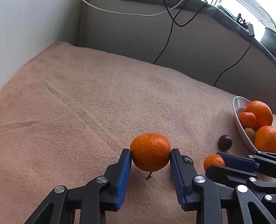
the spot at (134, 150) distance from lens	4.7 inches
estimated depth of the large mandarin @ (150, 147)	4.5 inches
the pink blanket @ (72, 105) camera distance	6.6 inches
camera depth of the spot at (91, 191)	2.7 inches
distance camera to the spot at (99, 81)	8.4 inches
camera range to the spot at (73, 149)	5.2 inches
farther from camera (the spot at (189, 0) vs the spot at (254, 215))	The spot at (189, 0)
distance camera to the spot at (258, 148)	7.2 inches
